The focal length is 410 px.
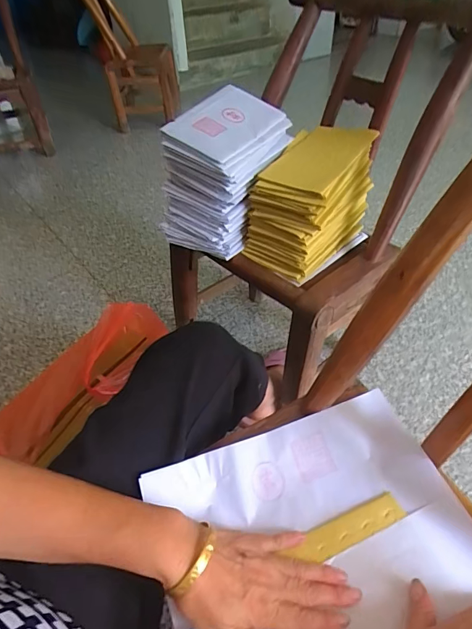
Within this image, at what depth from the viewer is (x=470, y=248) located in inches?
55.36

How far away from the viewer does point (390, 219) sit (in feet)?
2.22

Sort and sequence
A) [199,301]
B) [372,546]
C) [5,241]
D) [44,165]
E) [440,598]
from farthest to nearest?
[44,165], [5,241], [199,301], [372,546], [440,598]

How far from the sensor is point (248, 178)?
0.68 m

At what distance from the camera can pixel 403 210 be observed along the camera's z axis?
26.17 inches

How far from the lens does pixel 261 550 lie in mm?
365

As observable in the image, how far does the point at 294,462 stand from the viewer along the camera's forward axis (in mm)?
445

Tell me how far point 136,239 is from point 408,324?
86.7cm

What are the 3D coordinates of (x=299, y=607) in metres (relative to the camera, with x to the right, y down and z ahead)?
(0.053, 0.244, 0.339)

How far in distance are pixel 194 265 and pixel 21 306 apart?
57.4 cm

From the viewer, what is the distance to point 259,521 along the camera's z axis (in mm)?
409

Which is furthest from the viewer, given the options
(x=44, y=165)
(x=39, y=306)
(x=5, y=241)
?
(x=44, y=165)

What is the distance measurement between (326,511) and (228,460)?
113 millimetres

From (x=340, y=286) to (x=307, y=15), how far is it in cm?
55.5

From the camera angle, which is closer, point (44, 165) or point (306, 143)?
point (306, 143)

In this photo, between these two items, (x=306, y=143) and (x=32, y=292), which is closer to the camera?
(x=306, y=143)

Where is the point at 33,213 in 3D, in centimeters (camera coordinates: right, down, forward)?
(-73.6, -36.7, 147.4)

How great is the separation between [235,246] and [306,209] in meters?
0.15

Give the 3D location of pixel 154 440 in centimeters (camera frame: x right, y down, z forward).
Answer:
(-8.1, 12.6, 40.3)

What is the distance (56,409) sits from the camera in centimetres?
64.5

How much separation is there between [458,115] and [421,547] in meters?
0.58

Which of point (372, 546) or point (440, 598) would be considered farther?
point (372, 546)

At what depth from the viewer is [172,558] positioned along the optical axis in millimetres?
317
